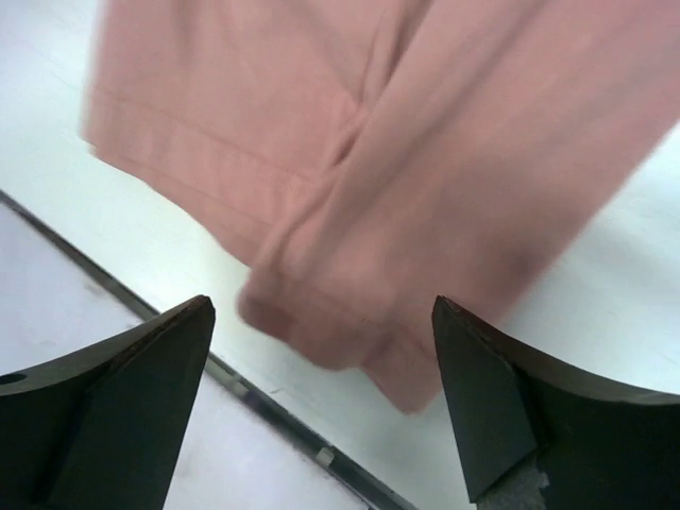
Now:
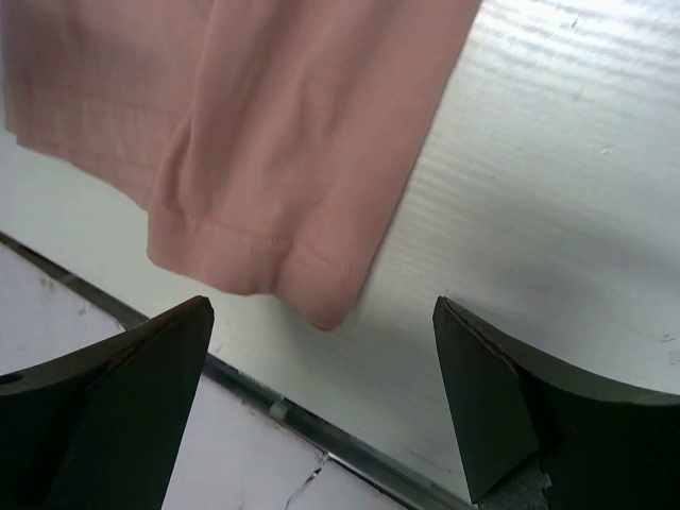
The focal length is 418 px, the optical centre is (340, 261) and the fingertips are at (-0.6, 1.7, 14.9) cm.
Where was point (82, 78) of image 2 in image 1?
[181, 103]
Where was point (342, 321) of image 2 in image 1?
[424, 407]
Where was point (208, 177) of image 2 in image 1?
[319, 250]
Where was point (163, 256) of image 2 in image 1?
[256, 316]
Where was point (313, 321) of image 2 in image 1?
[397, 403]
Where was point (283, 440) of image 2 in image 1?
[330, 490]
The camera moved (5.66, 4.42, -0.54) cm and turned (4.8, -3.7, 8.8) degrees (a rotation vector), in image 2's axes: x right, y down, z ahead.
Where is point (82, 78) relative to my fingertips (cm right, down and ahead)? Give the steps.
In image 1: (181, 103)
Lens distortion: small
With the camera's turn undone = (181, 103) rotated by (-4.8, 3.7, -8.8) degrees = (196, 168)
Shift in x = 196 − 82 = 114 px
Pixels from centre = 196 − 340 = -144 px
Depth = (focal length × move right − pixels from centre × move ahead) / shift = (418 × 5.66 − (-144) × (-0.54)) / 114 = (2365.88 − 77.76) / 114 = 2288.12 / 114 = 20.1 cm
Right of the camera ≈ -12.6 cm
Down from the camera ≈ -9.0 cm
Offset = (right, down, depth) − fingertips = (-12.6, -9.0, 20.1) − (-0.6, 1.7, 14.9) = (-12.0, -10.7, 5.2) cm
Between the fingers? no
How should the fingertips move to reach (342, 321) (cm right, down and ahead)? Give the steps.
In image 1: (424, 407)
Lens distortion: small
With the camera's turn undone = (424, 407) rotated by (-4.8, 3.7, -8.8) degrees = (481, 433)
Shift in x = 481 − 342 = 139 px
Pixels from centre = 481 − 340 = 141 px
Depth = (focal length × move right − pixels from centre × move ahead) / shift = (418 × 5.66 − 141 × (-0.54)) / 139 = (2365.88 − (-76.14)) / 139 = 2442.02 / 139 = 17.6 cm
Right of the camera = (x − centre x) × depth / focal length = (342 − 340) × 17.6 / 418 = 0.1 cm
Down from the camera = (y − centre y) × depth / focal length = (321 − 261) × 17.6 / 418 = 2.5 cm
Offset = (right, down, depth) − fingertips = (0.1, 2.5, 17.6) − (-0.6, 1.7, 14.9) = (0.7, 0.8, 2.7) cm
Between the fingers? no
